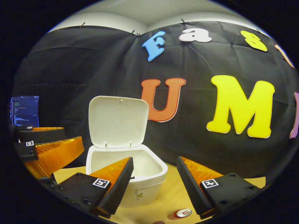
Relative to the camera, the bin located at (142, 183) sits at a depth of 17.6 cm.
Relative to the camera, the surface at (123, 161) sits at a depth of 12.5 cm.
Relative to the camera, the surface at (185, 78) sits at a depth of 50.4 cm.
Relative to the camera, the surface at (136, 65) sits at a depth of 76.6 cm.
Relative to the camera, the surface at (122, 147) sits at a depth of 32.7 cm.
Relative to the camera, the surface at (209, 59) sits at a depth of 40.3 cm.
